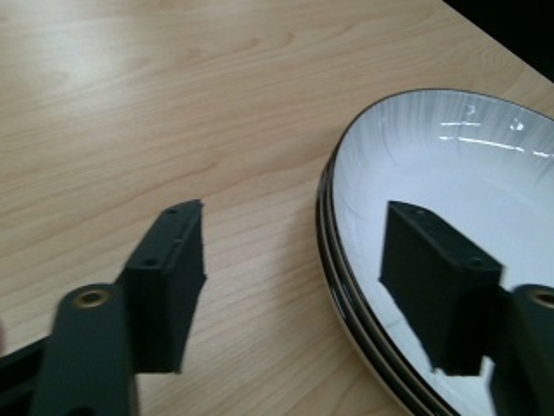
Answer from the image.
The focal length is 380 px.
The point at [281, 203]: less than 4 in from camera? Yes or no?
No.

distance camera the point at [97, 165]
7.1 in.

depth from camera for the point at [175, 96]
8.7 in.

